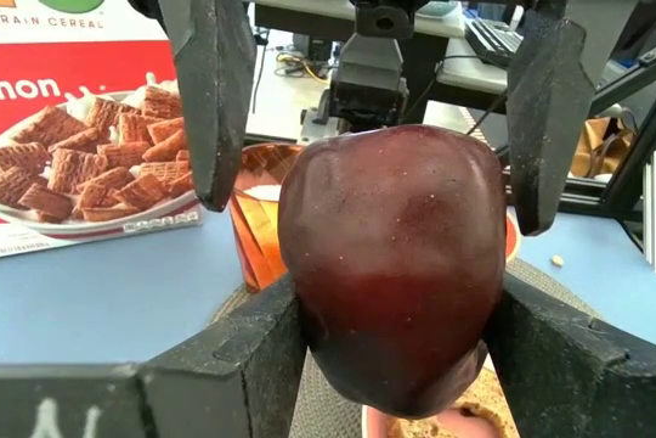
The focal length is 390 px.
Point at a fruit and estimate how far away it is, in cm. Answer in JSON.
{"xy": [391, 224], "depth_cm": 8.2}
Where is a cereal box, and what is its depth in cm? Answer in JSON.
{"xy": [82, 166], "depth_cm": 31.3}
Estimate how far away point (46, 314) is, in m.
0.299
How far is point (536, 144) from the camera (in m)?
0.101
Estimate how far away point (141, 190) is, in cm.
34.8
